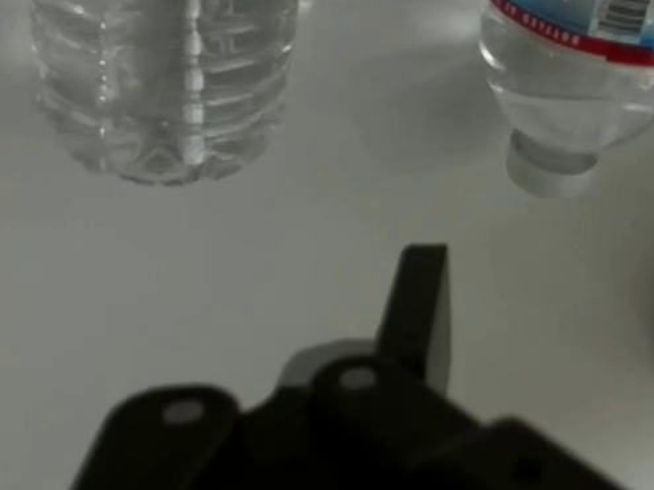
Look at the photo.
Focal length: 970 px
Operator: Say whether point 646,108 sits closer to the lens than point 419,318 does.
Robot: no
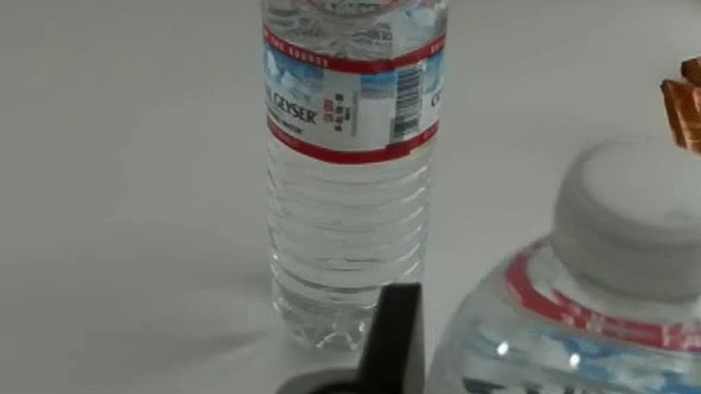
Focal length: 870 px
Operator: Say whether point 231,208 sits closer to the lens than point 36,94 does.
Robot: yes
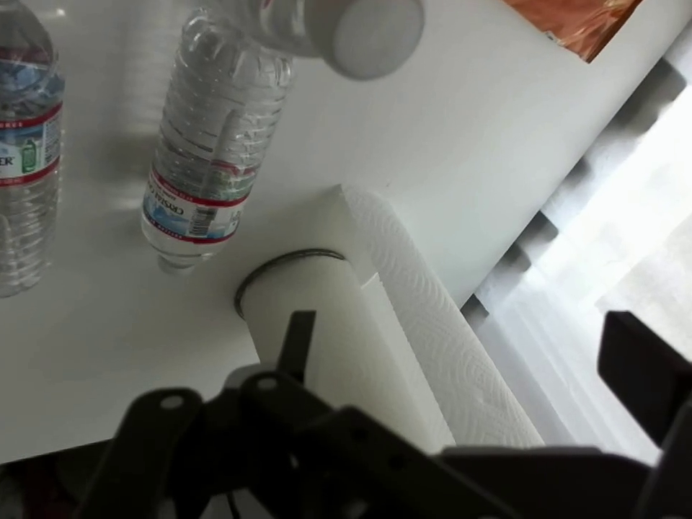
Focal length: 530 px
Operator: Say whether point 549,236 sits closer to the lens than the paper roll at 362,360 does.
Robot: no
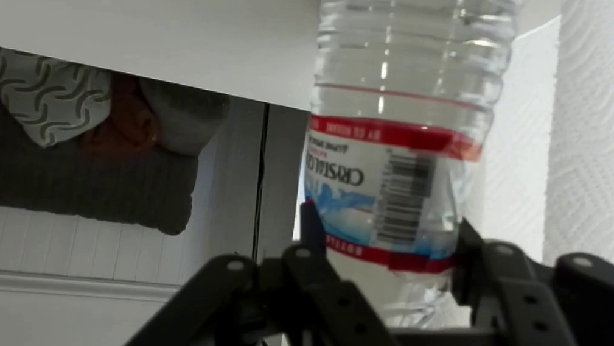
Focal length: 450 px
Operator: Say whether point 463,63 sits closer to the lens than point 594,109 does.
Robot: yes
